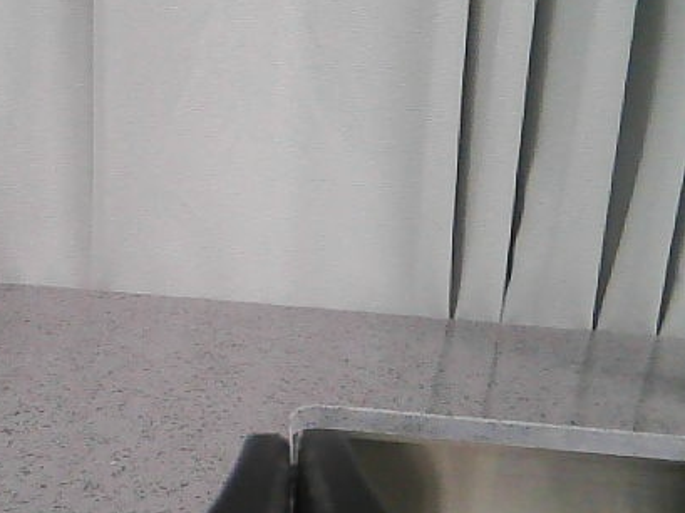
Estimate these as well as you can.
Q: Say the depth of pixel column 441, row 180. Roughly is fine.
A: about 0.61 metres
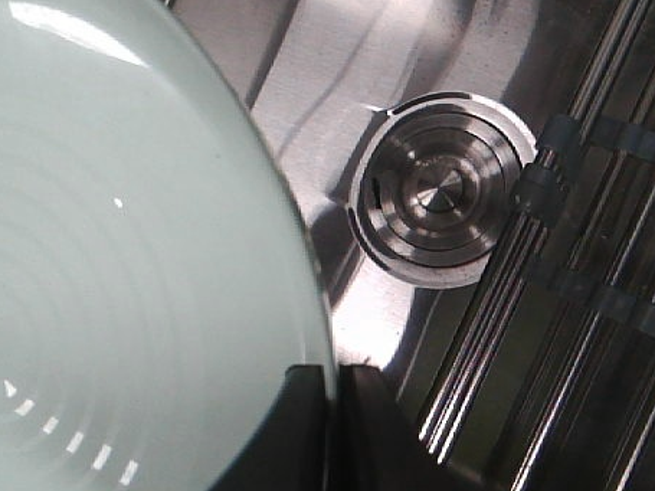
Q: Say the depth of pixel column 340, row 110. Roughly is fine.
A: about 0.52 metres
